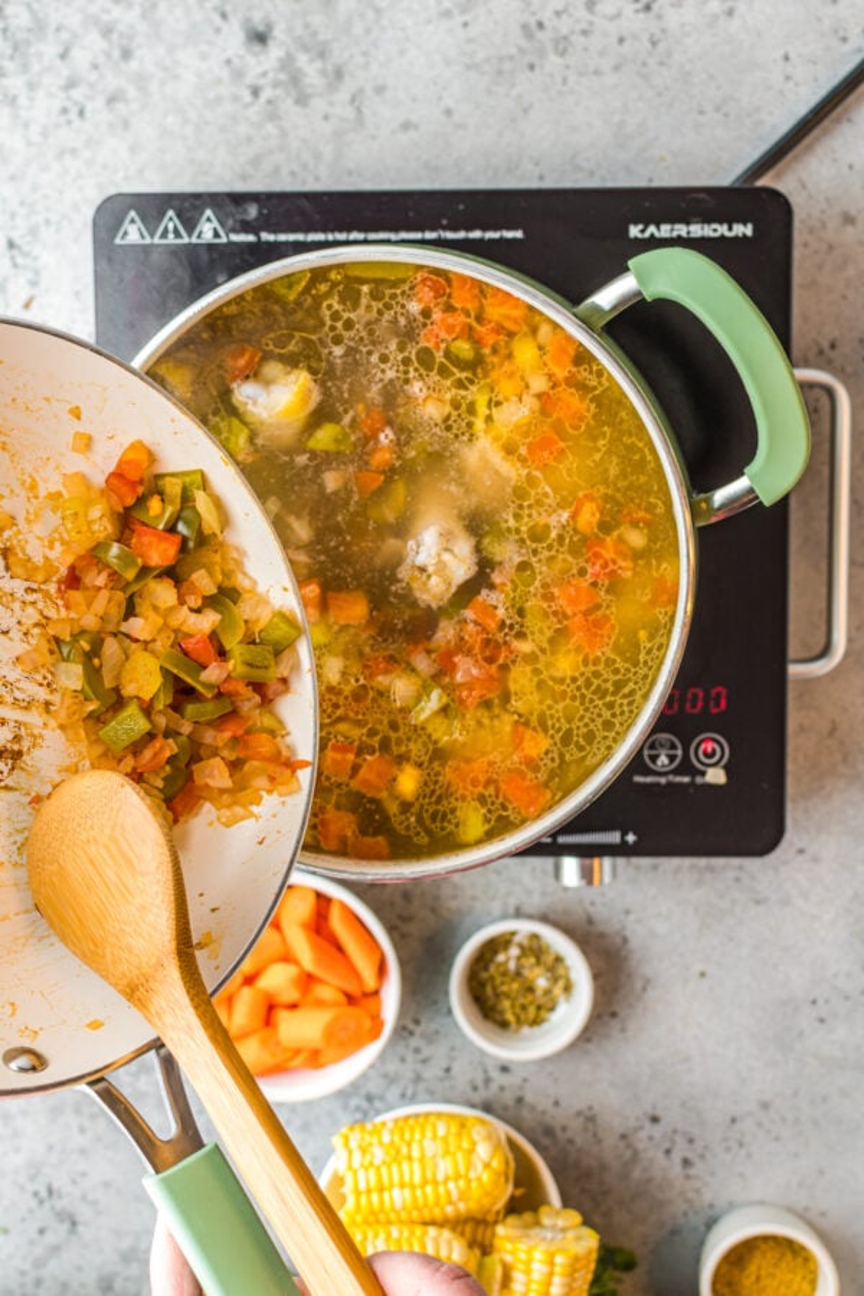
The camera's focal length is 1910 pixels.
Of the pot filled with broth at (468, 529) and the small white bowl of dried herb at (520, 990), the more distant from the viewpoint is the small white bowl of dried herb.
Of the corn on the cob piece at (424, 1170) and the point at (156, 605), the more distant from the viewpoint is the corn on the cob piece at (424, 1170).
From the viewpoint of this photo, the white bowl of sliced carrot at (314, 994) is 0.846 metres away.
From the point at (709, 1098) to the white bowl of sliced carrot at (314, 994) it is 0.196 metres.
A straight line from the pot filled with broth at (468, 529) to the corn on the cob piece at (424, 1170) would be 0.286 metres long.
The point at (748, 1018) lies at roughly 0.889 metres from the camera.
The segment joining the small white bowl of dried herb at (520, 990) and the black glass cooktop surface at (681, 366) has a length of 0.294 metres.
